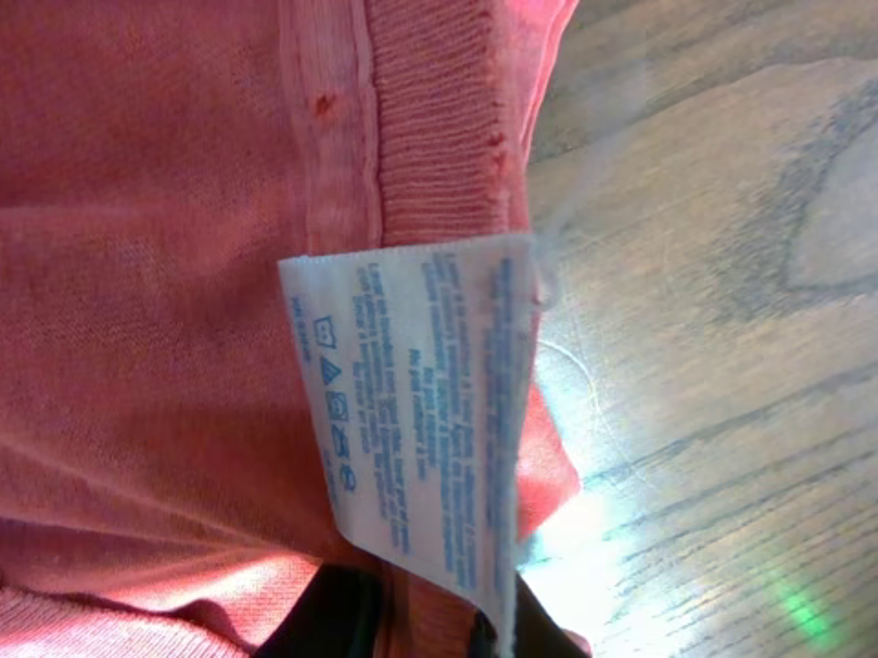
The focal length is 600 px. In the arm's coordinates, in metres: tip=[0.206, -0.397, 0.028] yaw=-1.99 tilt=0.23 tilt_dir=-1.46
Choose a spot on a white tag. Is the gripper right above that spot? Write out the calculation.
White tag: pixel (441, 509)
Going straight down, the gripper lands at: (378, 430)
Offset right in the image ~ -0.001 m
Offset up in the image ~ 0.022 m, ignoring height (the point only appears below the landing spot because of the viewpoint)
Image right, in the arm's axes = (cos(yaw), sin(yaw)) = (cos(-1.99), sin(-1.99)) = (-0.407, -0.913)
Image up, in the arm's axes = (-sin(yaw), cos(yaw)) = (0.913, -0.407)
Move = offset right * image right + offset up * image up = -0.001 * (-0.407, -0.913) + 0.022 * (0.913, -0.407) = (0.020, -0.008) m
New position = tip + move = (0.206, -0.397) + (0.020, -0.008) = (0.226, -0.405) m
Distance to move = sqrt(0.020**2 + (-0.008)**2) = 0.022 m
Lined up (within 0.02 m)? 0.022 >= 0.02, so no
